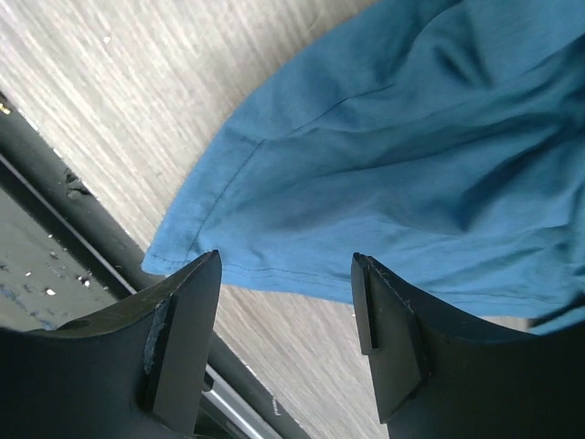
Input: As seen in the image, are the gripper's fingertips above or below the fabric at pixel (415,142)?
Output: below
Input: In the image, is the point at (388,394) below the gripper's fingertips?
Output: yes
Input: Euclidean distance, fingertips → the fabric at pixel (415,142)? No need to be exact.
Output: 3 inches
